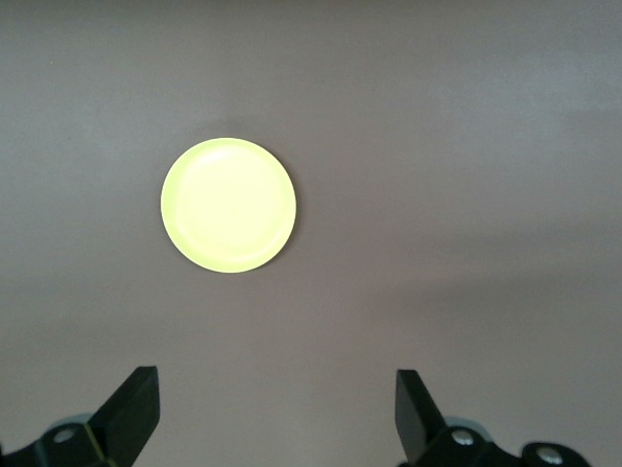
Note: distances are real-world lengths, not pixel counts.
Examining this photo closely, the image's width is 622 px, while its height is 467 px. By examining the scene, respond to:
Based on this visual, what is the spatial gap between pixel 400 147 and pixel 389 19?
169 millimetres

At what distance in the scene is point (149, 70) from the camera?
54.2 cm

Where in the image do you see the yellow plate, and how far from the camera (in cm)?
(229, 203), 56.4 cm

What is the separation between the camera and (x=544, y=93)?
0.546 m

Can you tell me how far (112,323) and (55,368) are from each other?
0.116 meters

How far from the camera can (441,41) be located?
0.537 metres

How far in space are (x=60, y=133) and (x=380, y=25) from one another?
0.462 m

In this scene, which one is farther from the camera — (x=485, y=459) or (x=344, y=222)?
(x=344, y=222)

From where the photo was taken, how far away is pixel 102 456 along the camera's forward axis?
0.105m

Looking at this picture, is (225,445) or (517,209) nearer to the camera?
(517,209)

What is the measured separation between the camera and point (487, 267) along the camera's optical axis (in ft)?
1.906

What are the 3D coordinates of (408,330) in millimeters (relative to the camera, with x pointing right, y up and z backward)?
(143, -142, -593)

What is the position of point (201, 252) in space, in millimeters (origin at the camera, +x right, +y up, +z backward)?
(-154, -26, -568)

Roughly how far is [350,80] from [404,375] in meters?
0.478

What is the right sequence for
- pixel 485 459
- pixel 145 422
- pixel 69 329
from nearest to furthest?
pixel 485 459 → pixel 145 422 → pixel 69 329

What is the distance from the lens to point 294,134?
0.555 metres

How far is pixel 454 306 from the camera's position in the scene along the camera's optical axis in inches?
23.17

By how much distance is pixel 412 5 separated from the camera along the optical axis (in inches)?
20.86
